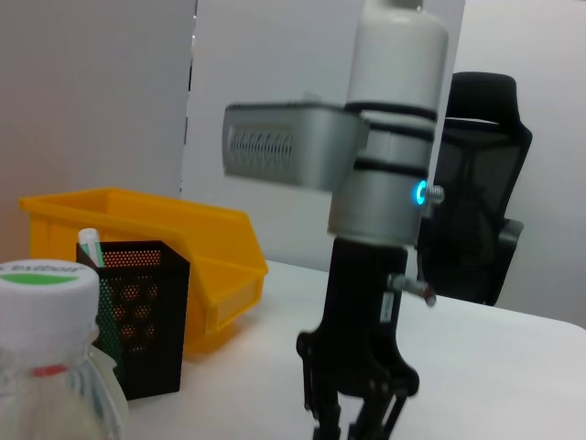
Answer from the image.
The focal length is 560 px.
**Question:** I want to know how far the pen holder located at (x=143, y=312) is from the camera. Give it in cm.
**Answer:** Approximately 42.2 centimetres.

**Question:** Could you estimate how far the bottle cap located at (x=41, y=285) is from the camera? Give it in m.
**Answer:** Approximately 0.154 metres.

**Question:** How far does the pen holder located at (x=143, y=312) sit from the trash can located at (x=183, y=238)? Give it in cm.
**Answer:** Approximately 8.7 centimetres.

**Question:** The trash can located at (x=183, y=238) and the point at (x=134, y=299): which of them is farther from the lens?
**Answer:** The trash can located at (x=183, y=238).

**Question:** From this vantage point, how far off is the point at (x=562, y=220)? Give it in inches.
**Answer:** Approximately 96.5 inches.

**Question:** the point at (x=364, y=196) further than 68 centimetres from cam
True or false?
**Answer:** False.

